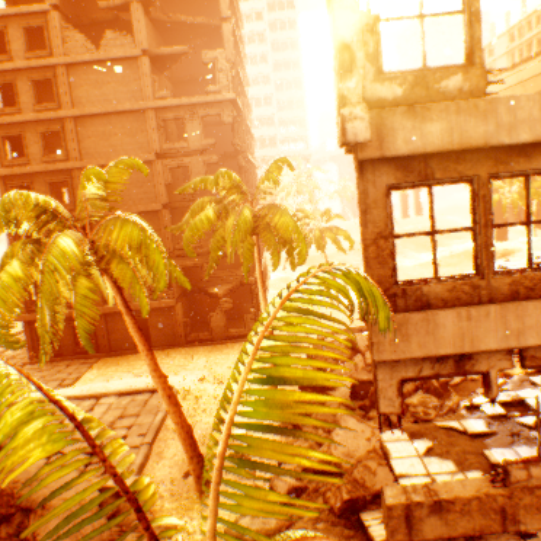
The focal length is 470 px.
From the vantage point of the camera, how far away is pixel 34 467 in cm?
1730

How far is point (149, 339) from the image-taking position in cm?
3302

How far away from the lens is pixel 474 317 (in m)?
6.90

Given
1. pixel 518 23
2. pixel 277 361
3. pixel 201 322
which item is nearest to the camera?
pixel 277 361

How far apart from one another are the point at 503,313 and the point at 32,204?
41.3 ft

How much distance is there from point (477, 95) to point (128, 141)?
26.0 meters

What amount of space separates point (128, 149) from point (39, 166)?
5533 millimetres

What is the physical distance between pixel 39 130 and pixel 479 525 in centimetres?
3046

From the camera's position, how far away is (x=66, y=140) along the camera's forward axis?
95.1ft

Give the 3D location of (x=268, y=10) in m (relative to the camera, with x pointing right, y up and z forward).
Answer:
(-0.28, 43.34, 75.46)

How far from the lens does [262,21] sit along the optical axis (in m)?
71.7

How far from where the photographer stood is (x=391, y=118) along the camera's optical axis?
6427mm

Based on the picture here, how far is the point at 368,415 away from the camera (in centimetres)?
1547

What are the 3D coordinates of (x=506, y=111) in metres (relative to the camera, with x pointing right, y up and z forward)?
(3.33, 2.26, 6.38)

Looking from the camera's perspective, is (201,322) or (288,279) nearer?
(201,322)

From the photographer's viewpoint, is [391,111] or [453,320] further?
[453,320]

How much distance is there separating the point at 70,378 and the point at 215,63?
67.7 ft

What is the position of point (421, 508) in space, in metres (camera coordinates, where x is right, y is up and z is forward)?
(2.37, -3.71, 7.43)

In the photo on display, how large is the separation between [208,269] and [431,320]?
16.7m

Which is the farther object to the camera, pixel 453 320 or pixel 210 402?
pixel 210 402

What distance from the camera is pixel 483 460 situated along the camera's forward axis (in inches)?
328

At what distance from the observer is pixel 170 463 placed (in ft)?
55.4

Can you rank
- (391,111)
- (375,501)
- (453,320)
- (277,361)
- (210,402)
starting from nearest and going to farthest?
(277,361), (391,111), (453,320), (375,501), (210,402)
